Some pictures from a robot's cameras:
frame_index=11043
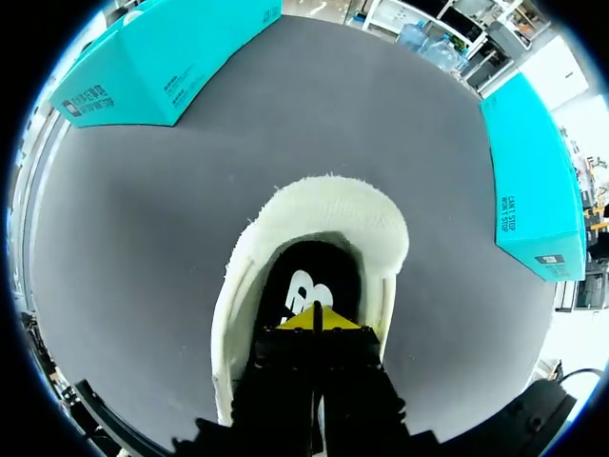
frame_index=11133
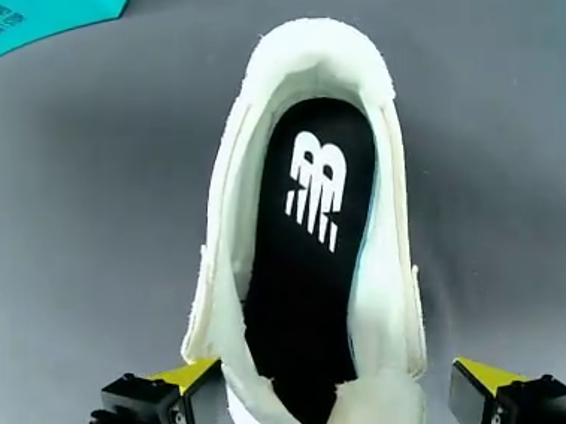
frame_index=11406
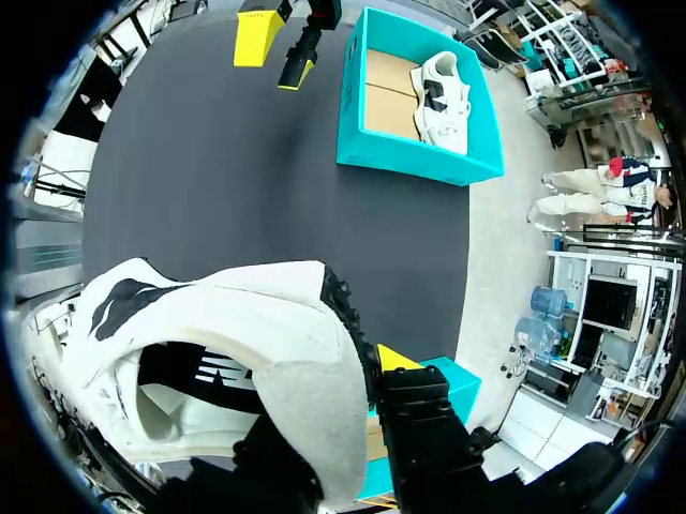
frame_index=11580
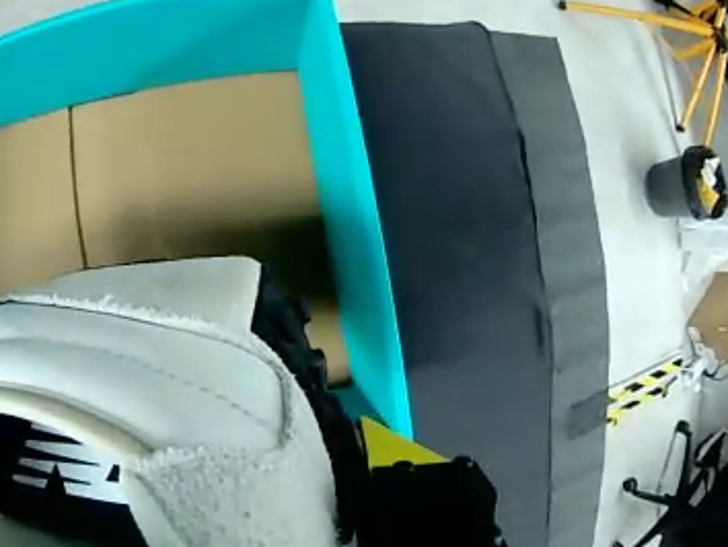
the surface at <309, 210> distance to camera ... 35.5 cm.
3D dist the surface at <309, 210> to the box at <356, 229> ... 11.2 cm.
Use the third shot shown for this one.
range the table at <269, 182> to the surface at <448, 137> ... 36.3 cm.
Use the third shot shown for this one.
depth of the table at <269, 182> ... 35.7 cm.
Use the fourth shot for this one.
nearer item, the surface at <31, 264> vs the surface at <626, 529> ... The surface at <31, 264>.
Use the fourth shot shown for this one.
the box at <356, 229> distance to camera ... 25.4 cm.
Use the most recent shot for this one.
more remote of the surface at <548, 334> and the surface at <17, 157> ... The surface at <548, 334>.
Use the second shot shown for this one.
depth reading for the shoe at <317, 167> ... 15.7 cm.
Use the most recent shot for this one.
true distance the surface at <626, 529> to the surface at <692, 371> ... 81.5 cm.
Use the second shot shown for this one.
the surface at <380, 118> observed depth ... 11.0 cm.
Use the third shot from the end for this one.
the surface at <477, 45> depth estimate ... 18.0 cm.
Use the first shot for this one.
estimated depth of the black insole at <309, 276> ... 11.6 cm.
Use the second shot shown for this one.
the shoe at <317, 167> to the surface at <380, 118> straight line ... 5.2 cm.
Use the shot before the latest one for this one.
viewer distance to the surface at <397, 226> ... 43.7 cm.
